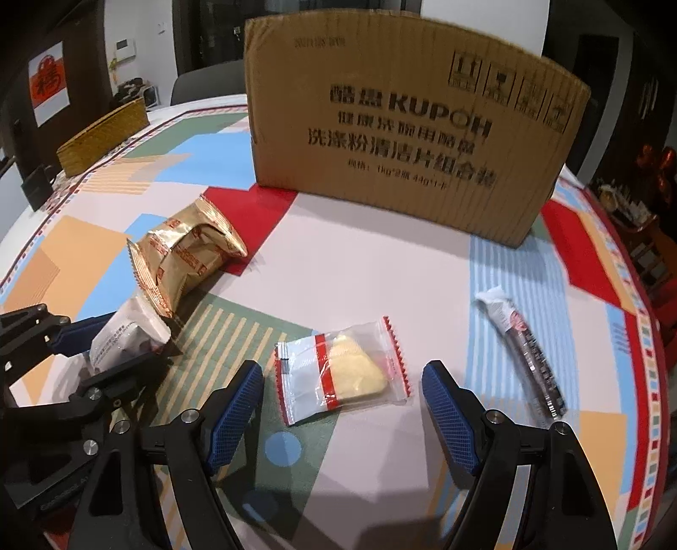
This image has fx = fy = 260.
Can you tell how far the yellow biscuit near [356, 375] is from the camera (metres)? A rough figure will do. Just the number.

0.11

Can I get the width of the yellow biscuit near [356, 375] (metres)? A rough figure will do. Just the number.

0.02

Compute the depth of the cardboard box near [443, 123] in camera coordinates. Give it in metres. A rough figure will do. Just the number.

0.13

